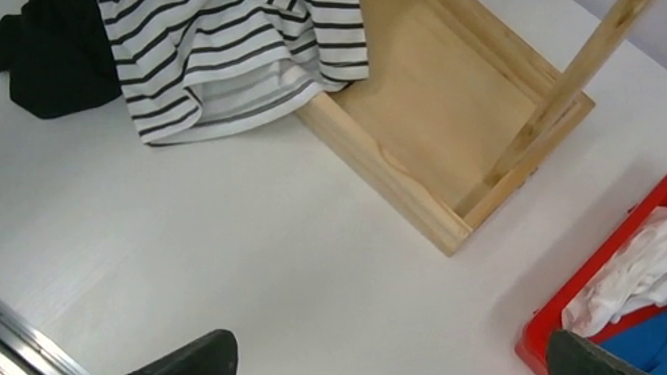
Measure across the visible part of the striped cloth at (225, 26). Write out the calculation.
Physical size ≈ 23.5 cm
Endpoints: (112, 44), (359, 6)
Size in pixels = √((359 − 112)² + (44 − 6)²) = 250 px
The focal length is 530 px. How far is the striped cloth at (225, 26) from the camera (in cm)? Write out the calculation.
Depth = focal length × physical size ÷ size in pixels = 530 × 23.5 ÷ 250 = 49.8 cm
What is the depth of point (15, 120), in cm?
50.5
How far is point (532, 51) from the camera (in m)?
0.590
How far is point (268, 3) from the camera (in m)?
0.507
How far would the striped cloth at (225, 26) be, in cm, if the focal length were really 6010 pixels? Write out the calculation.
Depth = focal length × physical size ÷ size in pixels = 6010 × 23.5 ÷ 250 = 564.9 cm
